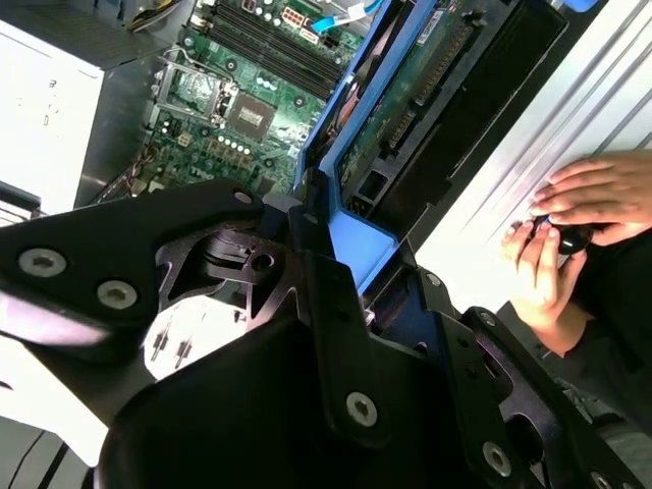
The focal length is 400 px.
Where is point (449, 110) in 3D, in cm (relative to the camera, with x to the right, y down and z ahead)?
(3.7, -3.9, 11.9)

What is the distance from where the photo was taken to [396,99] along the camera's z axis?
0.432 ft

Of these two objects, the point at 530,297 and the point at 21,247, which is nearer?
the point at 21,247

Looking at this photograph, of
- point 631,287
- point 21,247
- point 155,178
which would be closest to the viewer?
point 21,247

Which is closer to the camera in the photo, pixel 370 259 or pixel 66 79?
pixel 370 259

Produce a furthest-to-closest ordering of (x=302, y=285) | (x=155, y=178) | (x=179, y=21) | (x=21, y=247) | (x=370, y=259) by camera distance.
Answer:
1. (x=155, y=178)
2. (x=179, y=21)
3. (x=370, y=259)
4. (x=302, y=285)
5. (x=21, y=247)

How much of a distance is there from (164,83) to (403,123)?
12.81 inches

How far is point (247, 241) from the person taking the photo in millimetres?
108

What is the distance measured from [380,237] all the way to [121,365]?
0.085 m

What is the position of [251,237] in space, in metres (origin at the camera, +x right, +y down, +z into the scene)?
(-0.020, -0.001, 0.108)

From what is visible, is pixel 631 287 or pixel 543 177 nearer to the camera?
pixel 543 177

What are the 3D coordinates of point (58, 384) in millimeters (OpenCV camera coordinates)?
(-42, 22, 62)

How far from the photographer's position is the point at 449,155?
126 millimetres

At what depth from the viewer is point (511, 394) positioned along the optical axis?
0.104 meters

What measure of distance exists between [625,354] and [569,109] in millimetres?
394

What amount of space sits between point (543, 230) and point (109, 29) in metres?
0.495

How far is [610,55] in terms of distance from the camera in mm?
414

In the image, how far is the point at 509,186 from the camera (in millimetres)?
489

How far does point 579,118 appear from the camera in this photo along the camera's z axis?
1.465 ft

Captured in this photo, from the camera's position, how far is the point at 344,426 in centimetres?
6.1

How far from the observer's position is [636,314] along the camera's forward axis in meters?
0.586

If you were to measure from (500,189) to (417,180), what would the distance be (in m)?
0.408
